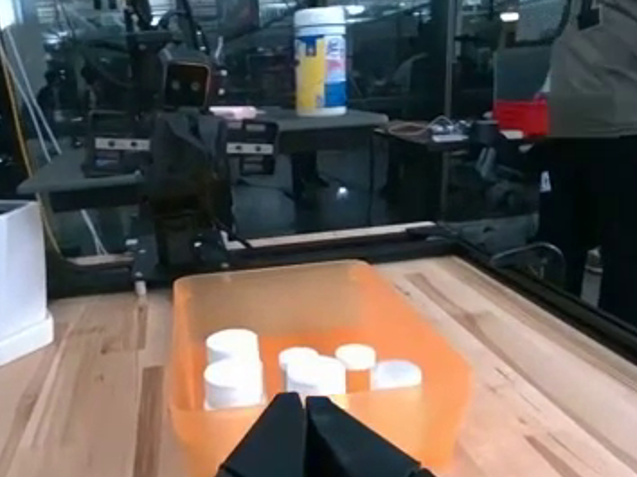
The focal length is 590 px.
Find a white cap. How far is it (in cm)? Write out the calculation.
Position in the image: (394, 371)
Edge pixels: (370, 376), (420, 372)
Size in pixels = √((420 − 370)² + (376 − 372)²) = 50 px
Real size ≈ 3.1 cm
Depth = focal length × real size ÷ size in pixels = 590 × 3.1 ÷ 50 = 36.6 cm
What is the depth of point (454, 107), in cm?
326.5
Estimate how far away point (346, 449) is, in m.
0.081
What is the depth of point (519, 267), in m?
0.671
